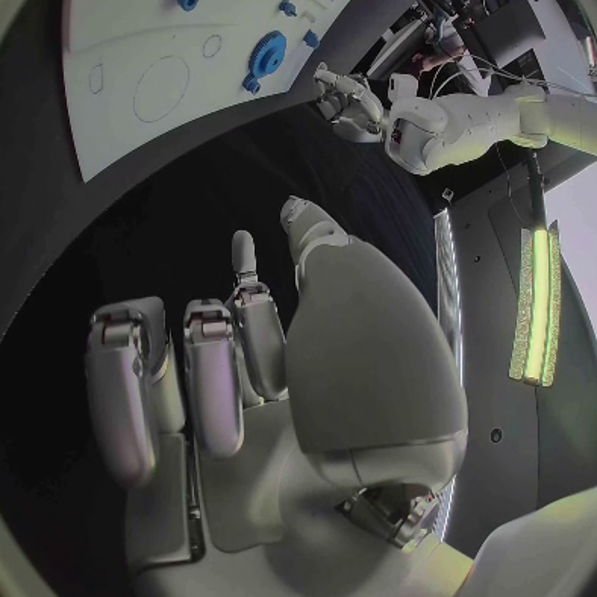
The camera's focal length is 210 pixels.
the gear located at <265, 56> camera range: 7.6 in
the spot at <293, 79> camera range: 12.6 in
the spot at <368, 214> camera range: 43.0 in
the spot at <194, 91> camera range: 6.7 in
the spot at <370, 181> camera range: 47.7 in
the spot at <267, 167> camera range: 25.2 in
closer: the spot at <434, 246> or the spot at <258, 199>: the spot at <258, 199>
